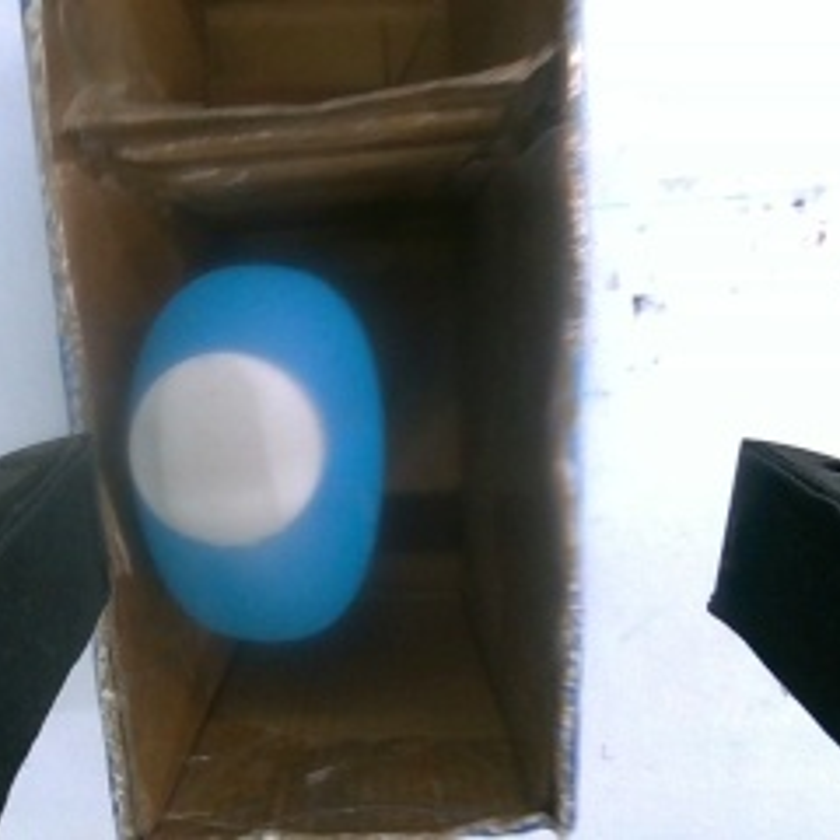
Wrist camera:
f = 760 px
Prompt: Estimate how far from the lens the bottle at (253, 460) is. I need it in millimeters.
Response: 124 millimeters.

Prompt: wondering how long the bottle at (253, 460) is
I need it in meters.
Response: 0.074 meters.

